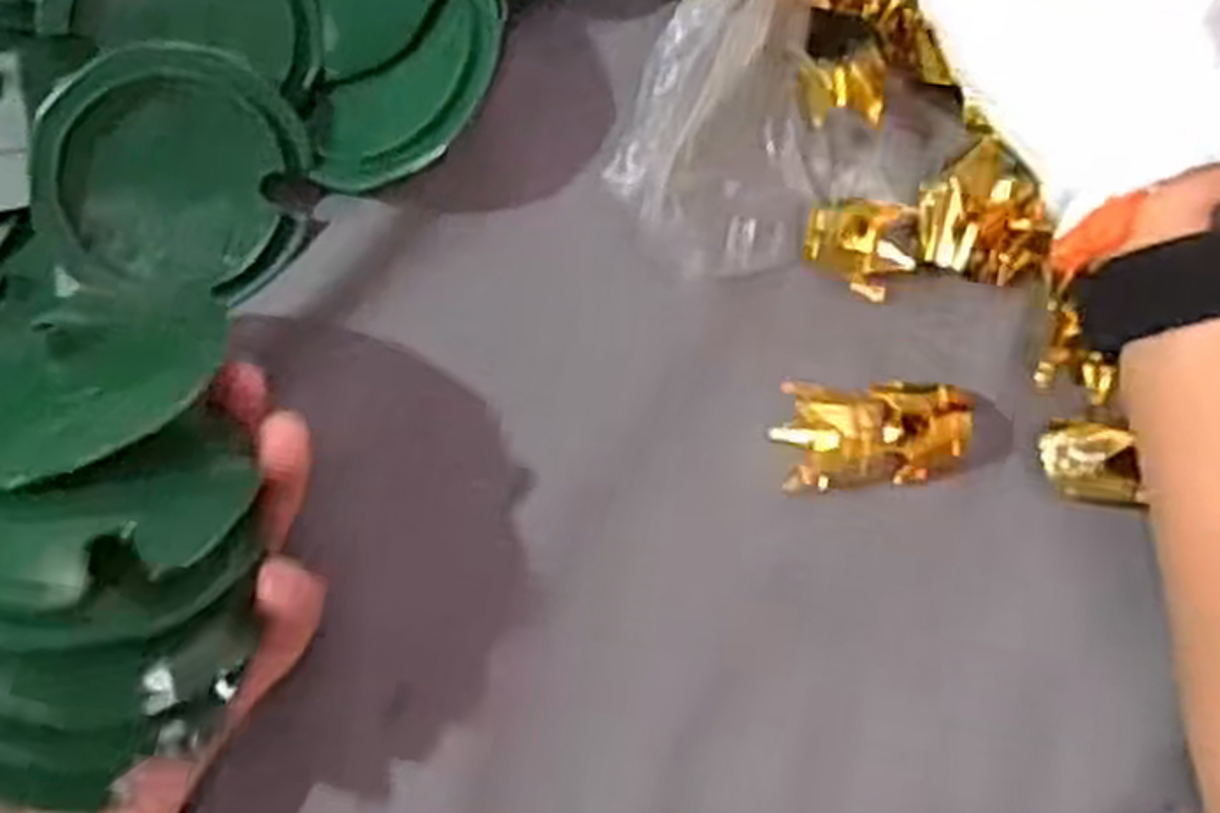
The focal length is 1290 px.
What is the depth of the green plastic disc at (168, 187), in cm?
36.5
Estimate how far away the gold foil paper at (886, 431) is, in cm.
35.6
